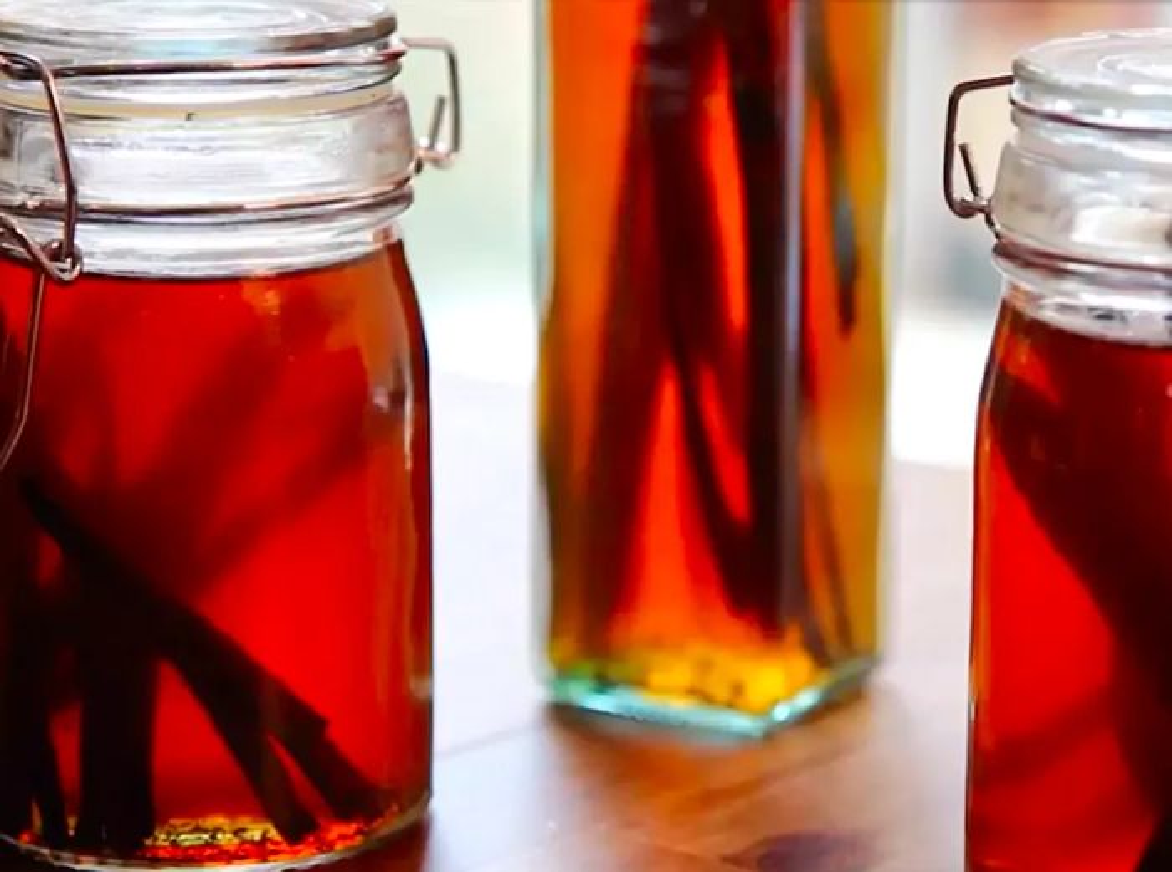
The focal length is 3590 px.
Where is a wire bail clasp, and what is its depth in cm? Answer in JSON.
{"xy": [966, 153], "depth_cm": 67.3}
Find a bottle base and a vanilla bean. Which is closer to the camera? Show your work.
Bottle base: pixel (704, 710), depth ~ 75.3 cm
Vanilla bean: pixel (223, 685), depth ~ 66.1 cm
Compare the depths: 66.1 < 75.3
Closer: vanilla bean
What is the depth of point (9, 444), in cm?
66.0
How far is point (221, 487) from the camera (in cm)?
65.7
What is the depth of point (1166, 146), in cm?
61.6
